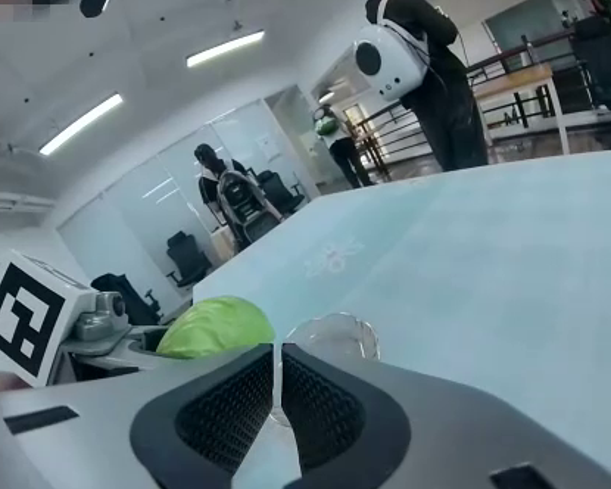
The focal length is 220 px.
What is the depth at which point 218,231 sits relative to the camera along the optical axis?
2745 mm

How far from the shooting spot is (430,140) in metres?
1.197

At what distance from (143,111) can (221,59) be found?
1509 mm

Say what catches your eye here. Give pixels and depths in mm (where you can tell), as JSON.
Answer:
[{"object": "cabbage", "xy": [215, 329]}, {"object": "dish", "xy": [334, 338], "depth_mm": 297}]

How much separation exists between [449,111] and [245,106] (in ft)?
10.518

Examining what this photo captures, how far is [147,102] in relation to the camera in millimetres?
2450

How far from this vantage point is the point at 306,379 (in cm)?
8.4

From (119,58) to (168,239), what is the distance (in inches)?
103.50

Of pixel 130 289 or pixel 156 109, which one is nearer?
pixel 130 289

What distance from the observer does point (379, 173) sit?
360.5cm

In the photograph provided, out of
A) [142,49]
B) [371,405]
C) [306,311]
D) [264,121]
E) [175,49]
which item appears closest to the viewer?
[371,405]

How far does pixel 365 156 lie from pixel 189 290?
3713 mm

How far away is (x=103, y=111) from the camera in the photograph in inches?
64.58

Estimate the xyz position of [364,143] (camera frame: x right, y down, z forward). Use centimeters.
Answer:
(99.9, -165.9, 343.7)

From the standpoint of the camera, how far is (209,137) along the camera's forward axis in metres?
3.009

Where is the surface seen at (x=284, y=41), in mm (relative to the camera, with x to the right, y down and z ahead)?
(-292, -3638, 3095)

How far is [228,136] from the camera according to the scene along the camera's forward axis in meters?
3.134

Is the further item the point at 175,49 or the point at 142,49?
the point at 175,49
